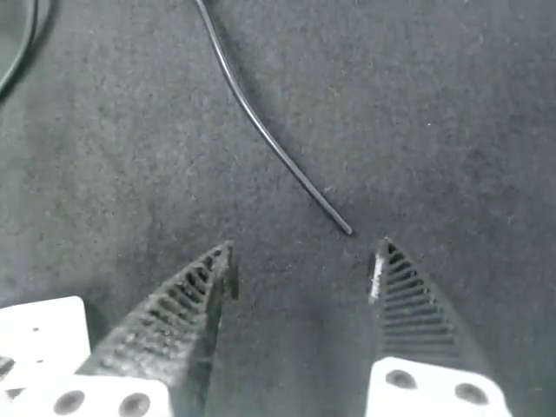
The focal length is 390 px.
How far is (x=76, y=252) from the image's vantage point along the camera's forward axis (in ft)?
0.564

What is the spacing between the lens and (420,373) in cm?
7.6

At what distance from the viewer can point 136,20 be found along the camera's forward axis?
0.179 metres

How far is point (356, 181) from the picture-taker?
0.164 m

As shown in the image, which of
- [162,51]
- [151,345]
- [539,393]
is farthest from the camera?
[162,51]

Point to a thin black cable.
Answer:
(266,134)

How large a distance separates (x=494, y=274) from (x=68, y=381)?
0.150m

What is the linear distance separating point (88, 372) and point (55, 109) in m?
0.142

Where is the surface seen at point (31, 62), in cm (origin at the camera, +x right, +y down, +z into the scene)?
(-11.1, -6.5, 18.2)

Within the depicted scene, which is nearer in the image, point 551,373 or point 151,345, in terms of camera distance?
point 151,345

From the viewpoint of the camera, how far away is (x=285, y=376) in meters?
0.159

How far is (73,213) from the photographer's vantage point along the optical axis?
174 millimetres

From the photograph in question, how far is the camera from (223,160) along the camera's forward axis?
170 millimetres

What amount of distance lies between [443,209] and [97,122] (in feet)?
0.501

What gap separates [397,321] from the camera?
9.3 cm

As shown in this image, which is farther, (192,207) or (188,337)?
(192,207)

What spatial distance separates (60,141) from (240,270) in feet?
0.327

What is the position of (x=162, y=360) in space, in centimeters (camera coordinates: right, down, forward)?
(-2.2, 3.2, 8.0)
